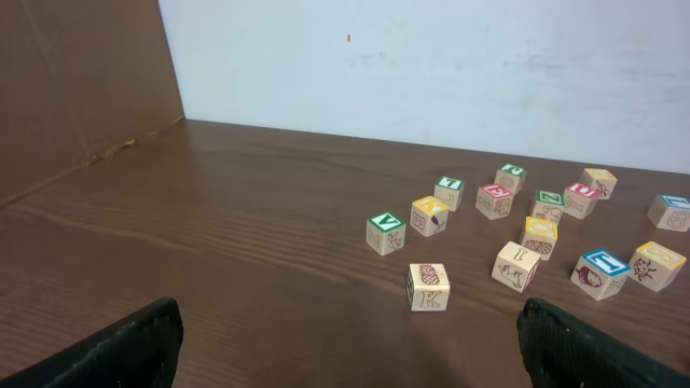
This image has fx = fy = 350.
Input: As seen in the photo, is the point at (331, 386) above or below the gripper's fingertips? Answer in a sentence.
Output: In the photo, the point at (331, 386) is below the gripper's fingertips.
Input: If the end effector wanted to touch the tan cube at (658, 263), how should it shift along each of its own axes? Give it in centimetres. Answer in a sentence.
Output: The hand-frame displacement from the fingertips to the tan cube at (658, 263) is 28.1 cm right, 12.2 cm down and 18.4 cm forward.
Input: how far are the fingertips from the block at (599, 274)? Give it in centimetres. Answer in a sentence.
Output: From the end effector fingertips to the block at (599, 274) it is 30.9 cm.
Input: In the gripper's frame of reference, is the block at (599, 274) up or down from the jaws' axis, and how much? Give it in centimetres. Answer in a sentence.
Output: In the gripper's frame, the vertical correction needed to align with the block at (599, 274) is 12.5 cm down.
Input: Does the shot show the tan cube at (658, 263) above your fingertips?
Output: Yes.
